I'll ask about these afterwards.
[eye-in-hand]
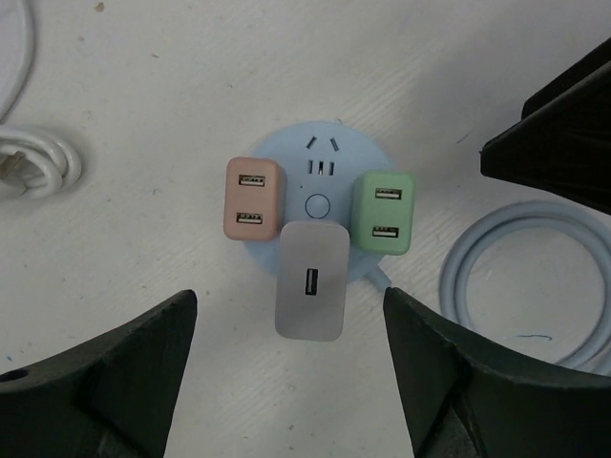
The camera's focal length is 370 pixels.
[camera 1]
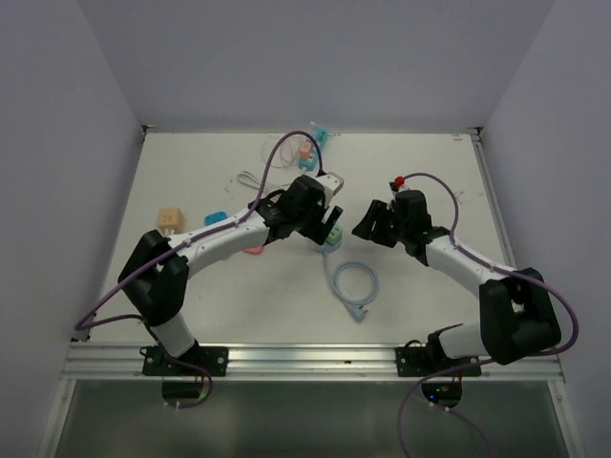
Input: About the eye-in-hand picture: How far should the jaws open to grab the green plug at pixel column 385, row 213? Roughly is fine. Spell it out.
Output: One inch
